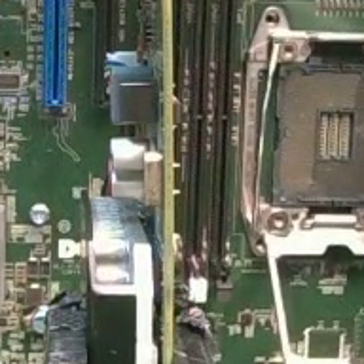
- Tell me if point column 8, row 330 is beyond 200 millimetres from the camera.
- yes
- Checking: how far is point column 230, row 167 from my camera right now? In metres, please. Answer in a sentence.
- The range from the camera to point column 230, row 167 is 0.31 metres.
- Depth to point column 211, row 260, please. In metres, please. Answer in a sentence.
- Point column 211, row 260 appears at a camera distance of 0.32 metres.
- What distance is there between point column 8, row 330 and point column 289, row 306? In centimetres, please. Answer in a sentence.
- The 3D distance between point column 8, row 330 and point column 289, row 306 comes to 12 centimetres.
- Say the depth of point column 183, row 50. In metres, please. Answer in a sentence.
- The range from the camera to point column 183, row 50 is 0.30 metres.
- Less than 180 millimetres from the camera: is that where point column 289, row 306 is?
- no
